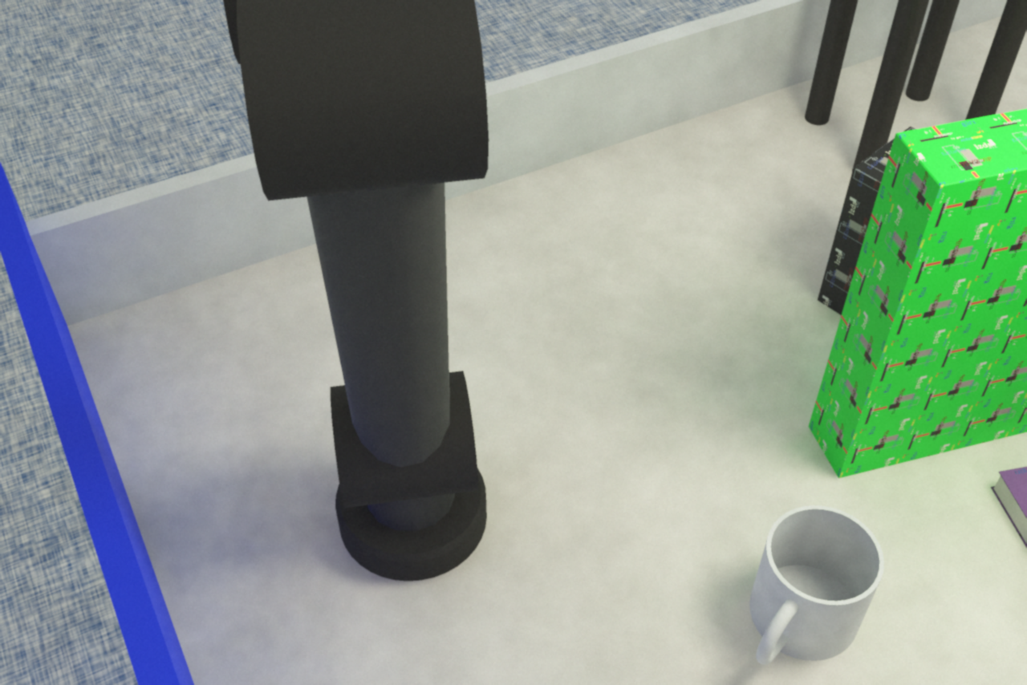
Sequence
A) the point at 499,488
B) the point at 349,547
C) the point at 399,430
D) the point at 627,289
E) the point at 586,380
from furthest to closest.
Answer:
the point at 627,289 > the point at 586,380 > the point at 499,488 > the point at 349,547 > the point at 399,430

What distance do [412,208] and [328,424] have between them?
478 millimetres

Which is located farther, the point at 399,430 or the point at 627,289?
the point at 627,289

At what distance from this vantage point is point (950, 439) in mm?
955

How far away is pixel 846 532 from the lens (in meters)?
0.842

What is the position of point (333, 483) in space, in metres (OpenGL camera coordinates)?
(-0.148, -0.115, -0.949)

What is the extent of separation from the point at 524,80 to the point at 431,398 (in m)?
0.506

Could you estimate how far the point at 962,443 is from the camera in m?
0.966

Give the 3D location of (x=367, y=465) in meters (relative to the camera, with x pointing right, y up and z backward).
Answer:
(-0.101, -0.085, -0.802)

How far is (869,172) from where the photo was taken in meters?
0.968

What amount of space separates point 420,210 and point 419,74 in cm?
9.3

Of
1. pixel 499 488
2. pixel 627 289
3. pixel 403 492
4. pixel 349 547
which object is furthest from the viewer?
pixel 627 289

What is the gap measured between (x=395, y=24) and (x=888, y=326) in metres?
0.485

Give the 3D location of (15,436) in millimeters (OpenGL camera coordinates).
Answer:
(-772, -146, -1795)

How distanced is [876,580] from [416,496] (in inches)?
12.83

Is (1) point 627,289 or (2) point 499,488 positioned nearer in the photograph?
(2) point 499,488

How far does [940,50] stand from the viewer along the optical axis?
4.123ft

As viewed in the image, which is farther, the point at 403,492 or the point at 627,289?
the point at 627,289

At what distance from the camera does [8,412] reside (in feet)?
5.996

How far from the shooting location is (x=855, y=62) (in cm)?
135.0

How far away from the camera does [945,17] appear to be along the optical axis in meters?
1.225

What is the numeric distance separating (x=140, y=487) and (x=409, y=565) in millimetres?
246

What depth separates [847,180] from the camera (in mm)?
1210
